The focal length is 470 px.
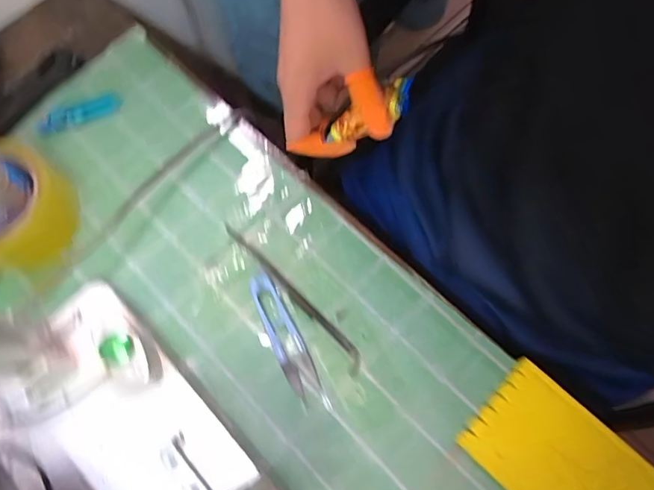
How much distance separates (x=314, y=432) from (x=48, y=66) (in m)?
0.428

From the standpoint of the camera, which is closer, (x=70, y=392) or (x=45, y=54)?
(x=70, y=392)

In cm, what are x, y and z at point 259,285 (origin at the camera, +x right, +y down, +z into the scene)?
(-5.6, 3.3, 39.1)

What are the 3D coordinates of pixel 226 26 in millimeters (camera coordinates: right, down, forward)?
(-141, -308, 662)

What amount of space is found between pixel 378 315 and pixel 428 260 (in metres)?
0.096

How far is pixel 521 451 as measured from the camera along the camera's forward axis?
333 mm

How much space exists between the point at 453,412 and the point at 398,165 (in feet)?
0.778

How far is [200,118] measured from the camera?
454 millimetres

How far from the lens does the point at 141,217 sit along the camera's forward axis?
0.418 metres

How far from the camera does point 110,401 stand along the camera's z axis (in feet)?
1.158

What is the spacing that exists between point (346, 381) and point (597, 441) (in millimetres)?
181

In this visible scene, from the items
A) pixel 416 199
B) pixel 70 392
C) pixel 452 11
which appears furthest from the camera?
pixel 416 199

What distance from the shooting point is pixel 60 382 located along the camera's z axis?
1.134 ft

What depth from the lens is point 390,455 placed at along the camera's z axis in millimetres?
352

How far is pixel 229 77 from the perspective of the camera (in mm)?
733

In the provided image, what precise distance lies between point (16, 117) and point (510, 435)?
1.675ft

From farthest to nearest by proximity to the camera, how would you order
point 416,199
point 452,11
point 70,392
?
point 416,199, point 452,11, point 70,392

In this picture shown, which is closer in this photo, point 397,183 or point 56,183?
point 56,183

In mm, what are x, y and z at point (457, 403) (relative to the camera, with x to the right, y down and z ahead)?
(98, 119, 359)

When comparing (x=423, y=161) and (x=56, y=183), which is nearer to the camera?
(x=56, y=183)

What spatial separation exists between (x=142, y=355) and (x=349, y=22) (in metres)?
0.283

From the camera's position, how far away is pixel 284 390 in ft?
1.203

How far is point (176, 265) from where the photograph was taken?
0.401 m
